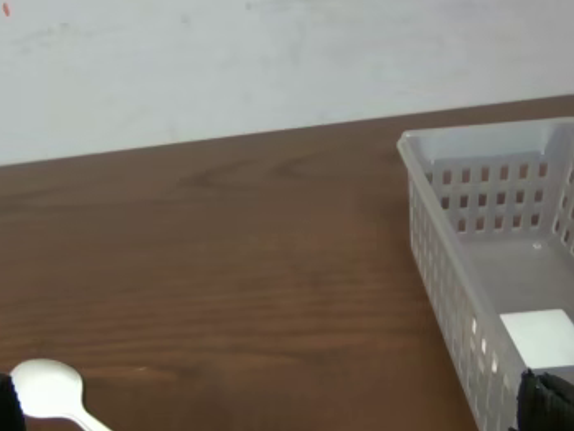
How far away does the white basket seen at 571,262 sit from the point where this was shot?

37 centimeters

the depth at the spot at 283,362?

32 centimeters

Please tell me the depth of the spot at 451,137 as seen from the camera.

37 centimeters

I'd like the distance from the camera to the spot at 56,30.

53 centimeters

What distance separates the spot at 367,393 from the camera?

30 centimeters

Report the point-to-point distance between the spot at 56,30 and the spot at 451,137.

41 centimeters

What distance separates the spot at 458,282 from the camera?

26 centimeters

How far is the spot at 166,64 from me, looking through this camera?

56 centimeters

